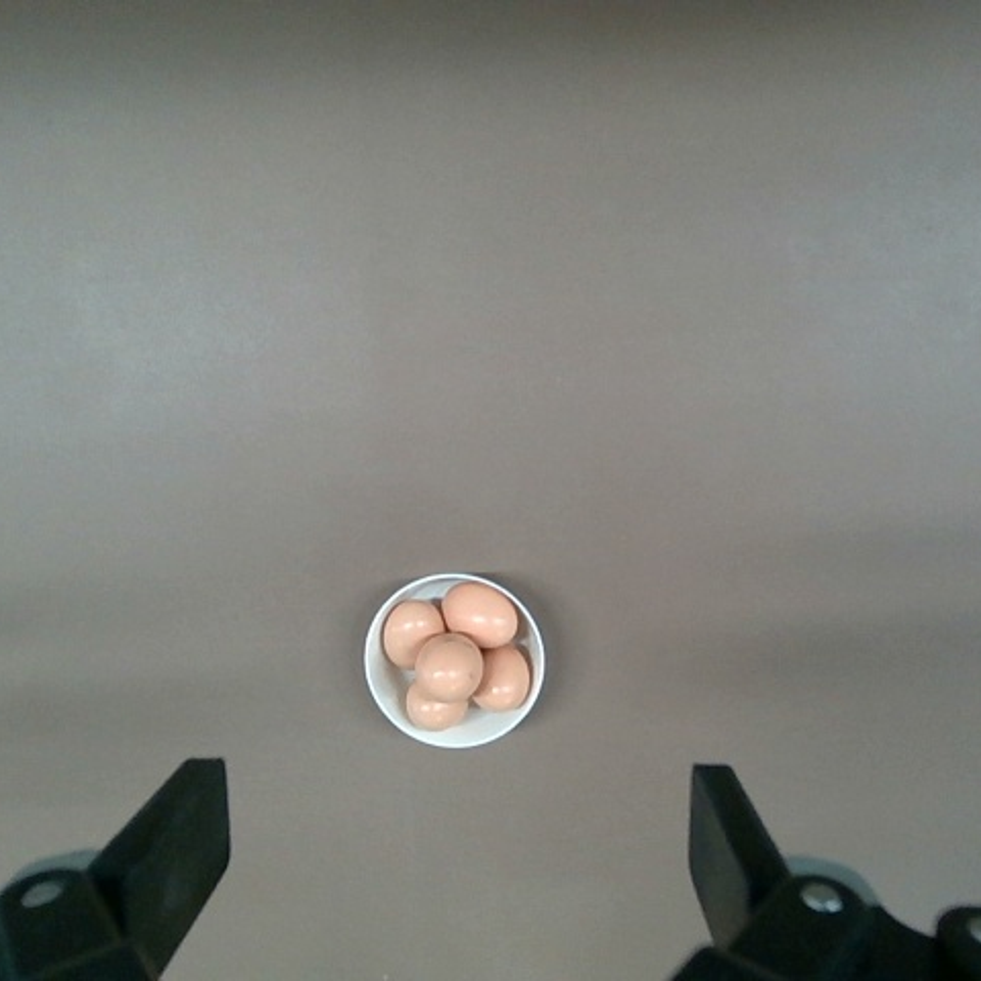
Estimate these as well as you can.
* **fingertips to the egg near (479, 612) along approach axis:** 13.4 in.
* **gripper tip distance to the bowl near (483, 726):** 14.9 in.
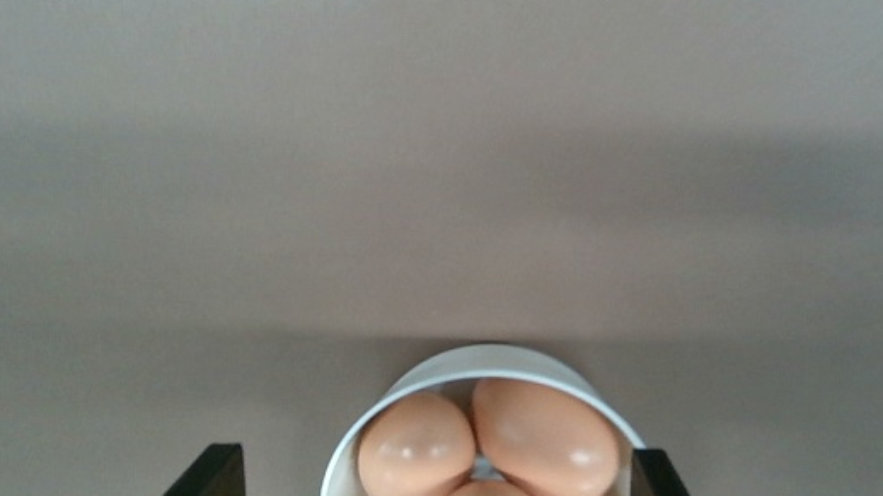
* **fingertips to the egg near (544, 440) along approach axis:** 1.7 in.
